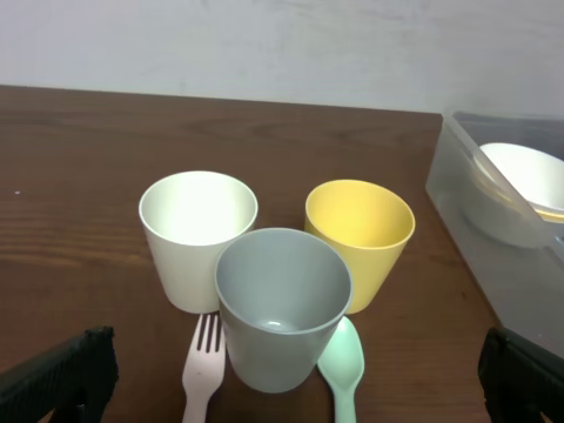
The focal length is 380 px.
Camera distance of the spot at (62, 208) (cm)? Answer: about 36.0 cm
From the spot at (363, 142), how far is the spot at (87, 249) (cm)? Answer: about 36.6 cm
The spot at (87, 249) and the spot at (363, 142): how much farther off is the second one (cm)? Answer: about 20.4 cm
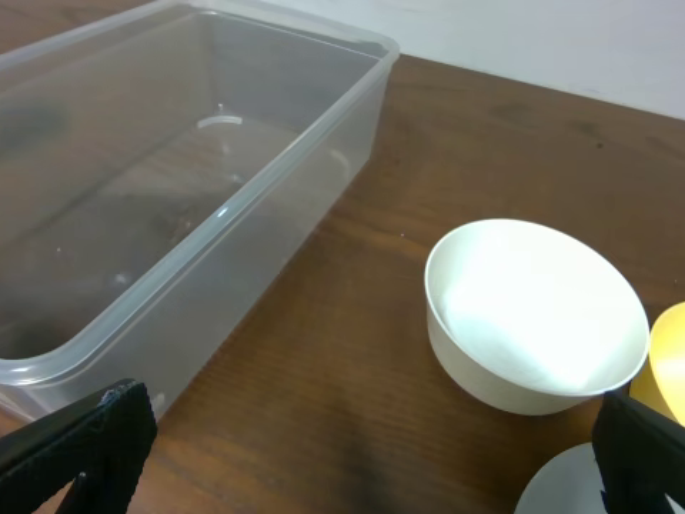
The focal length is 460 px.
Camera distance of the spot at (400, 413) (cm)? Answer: about 24.0 cm
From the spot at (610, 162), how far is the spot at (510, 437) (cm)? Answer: about 31.7 cm
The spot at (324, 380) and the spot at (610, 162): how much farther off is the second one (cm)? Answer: about 17.7 cm
